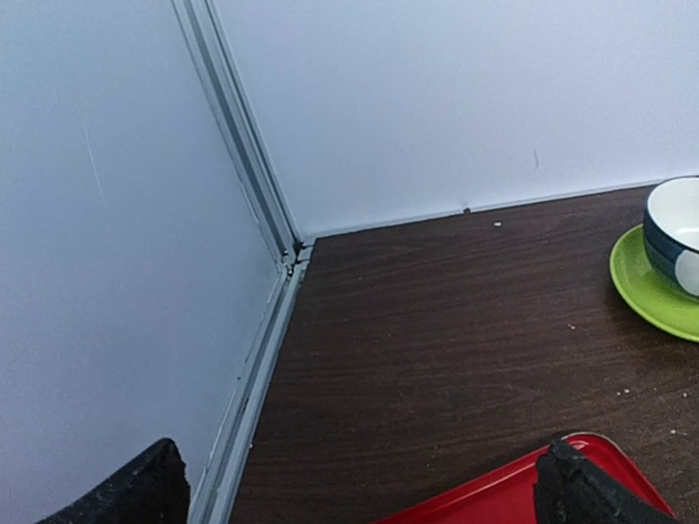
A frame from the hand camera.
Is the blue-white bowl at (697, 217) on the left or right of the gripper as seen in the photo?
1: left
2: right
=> 2
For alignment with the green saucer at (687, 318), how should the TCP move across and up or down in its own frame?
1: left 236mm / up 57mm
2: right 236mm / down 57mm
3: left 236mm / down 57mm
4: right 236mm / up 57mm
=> 2
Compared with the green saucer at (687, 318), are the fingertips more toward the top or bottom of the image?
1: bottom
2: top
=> 1
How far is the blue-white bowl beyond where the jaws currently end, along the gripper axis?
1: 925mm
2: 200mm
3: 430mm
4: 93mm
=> 2
